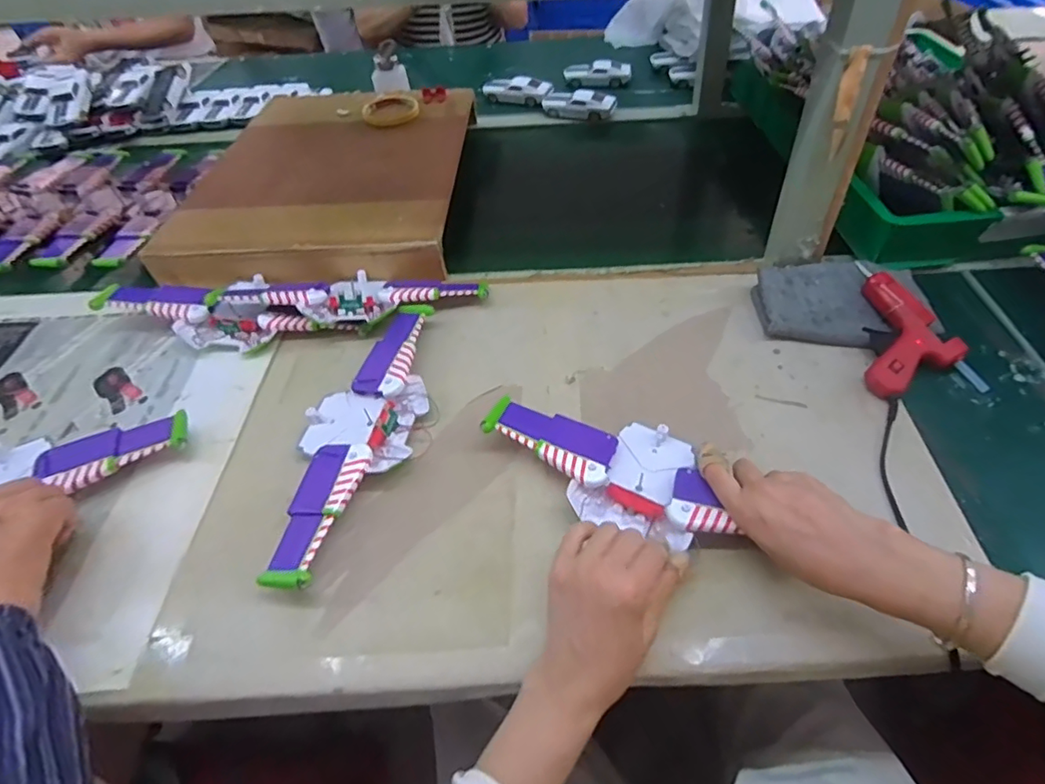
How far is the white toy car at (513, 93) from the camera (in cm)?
102.2
